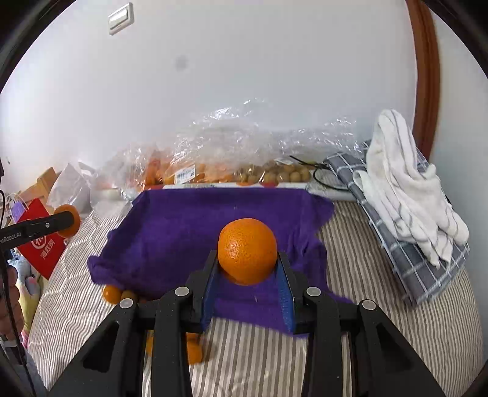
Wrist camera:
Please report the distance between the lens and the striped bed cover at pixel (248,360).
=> 15.6 cm, roughly.
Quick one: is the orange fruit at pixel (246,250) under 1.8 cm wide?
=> no
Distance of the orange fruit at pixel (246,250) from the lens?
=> 10.0 cm.
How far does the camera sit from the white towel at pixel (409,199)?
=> Roughly 19.6 cm from the viewpoint.
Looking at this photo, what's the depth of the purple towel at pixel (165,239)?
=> I'd estimate 30.1 cm.
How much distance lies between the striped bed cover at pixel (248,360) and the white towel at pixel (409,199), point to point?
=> 29.5 cm
